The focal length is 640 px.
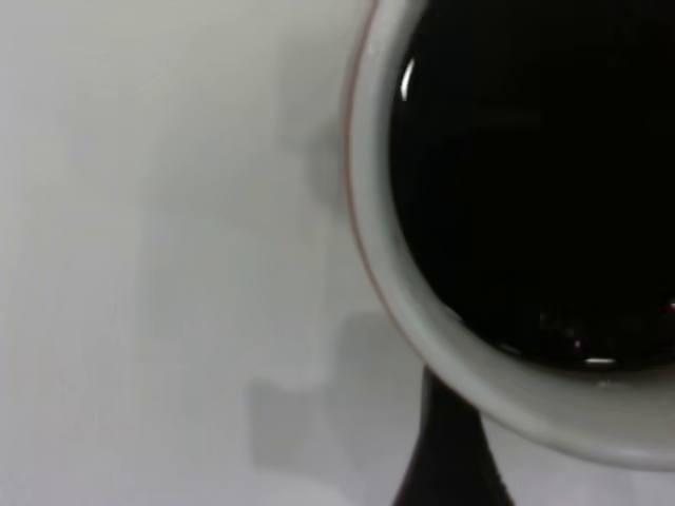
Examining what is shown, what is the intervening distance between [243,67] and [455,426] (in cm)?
12.0

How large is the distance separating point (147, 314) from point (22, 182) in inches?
2.12

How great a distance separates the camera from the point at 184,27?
7.04 inches

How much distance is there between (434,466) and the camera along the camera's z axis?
90 millimetres

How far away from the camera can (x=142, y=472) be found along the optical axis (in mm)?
204

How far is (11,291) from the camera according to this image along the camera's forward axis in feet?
0.661

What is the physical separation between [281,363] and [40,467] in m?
0.089

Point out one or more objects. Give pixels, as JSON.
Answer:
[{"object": "coffee", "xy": [539, 170]}]

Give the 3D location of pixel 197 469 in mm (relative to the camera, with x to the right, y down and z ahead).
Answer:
(-45, 65, 201)

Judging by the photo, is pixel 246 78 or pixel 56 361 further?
pixel 56 361

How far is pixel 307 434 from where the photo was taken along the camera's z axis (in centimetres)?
19.4

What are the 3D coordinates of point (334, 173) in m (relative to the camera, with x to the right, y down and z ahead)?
(-0.003, -0.024, 0.180)

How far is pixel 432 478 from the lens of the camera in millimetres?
87

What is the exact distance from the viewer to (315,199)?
18.2cm

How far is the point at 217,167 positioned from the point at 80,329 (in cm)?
6.7

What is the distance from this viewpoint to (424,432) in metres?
0.100
